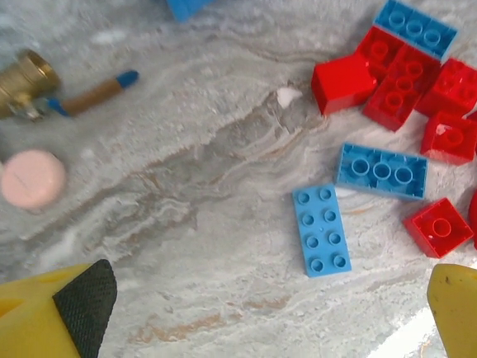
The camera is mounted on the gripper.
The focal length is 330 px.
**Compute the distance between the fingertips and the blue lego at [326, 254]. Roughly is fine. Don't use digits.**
Fifteen centimetres

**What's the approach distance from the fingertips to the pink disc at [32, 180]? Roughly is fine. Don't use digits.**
Fifteen centimetres

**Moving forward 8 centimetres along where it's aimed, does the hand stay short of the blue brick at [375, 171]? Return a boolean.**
True

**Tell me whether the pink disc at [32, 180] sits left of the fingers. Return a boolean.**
True

